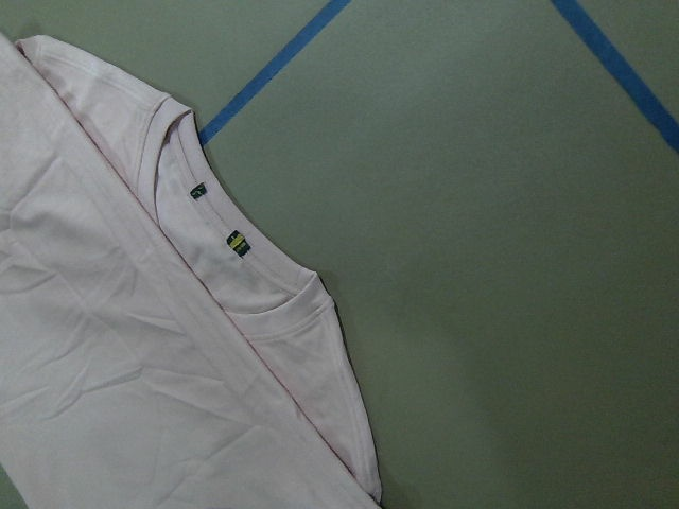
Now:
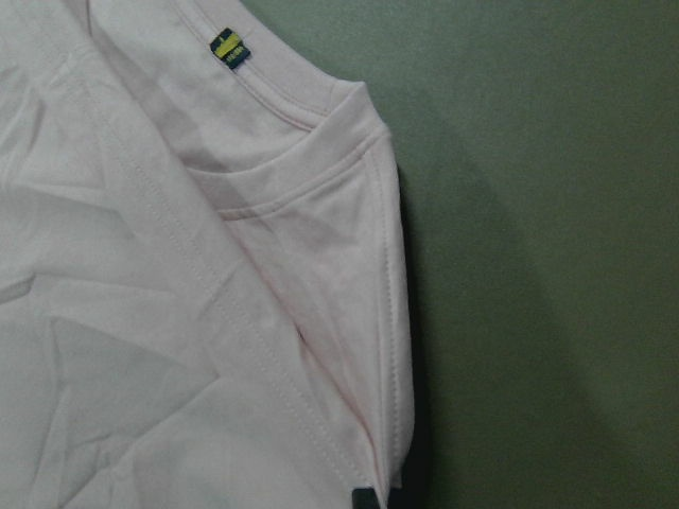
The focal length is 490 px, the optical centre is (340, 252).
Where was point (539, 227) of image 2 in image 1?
[445, 396]
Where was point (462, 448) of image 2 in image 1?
out of view
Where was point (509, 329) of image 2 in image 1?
[427, 451]
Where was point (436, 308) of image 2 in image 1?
[387, 435]
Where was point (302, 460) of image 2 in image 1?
out of view
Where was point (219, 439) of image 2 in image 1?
[268, 492]
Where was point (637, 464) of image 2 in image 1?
out of view
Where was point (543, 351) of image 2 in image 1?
[446, 466]
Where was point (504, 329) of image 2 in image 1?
[425, 451]
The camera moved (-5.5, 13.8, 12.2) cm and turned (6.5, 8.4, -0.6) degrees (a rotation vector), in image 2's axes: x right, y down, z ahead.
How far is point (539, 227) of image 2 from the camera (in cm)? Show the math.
In image 1: (445, 396)
Lens distortion: small
Corrected for the turn = (445, 396) rotated by (-6.5, -8.4, 0.6) degrees = (372, 456)
Parallax in y = 456 - 227 = 229 px
Pixels from centre = 456 - 252 = 204 px
Depth = (focal length · move down - pixels from centre · move ahead) / parallax = (490 · 13.8 - 204 · 12.2) / 229 = (6762 - 2488.8) / 229 = 4273.2 / 229 = 18.7 cm
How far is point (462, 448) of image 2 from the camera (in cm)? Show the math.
In image 1: out of view, so can't triangulate
Estimated depth ≈ 18.8 cm
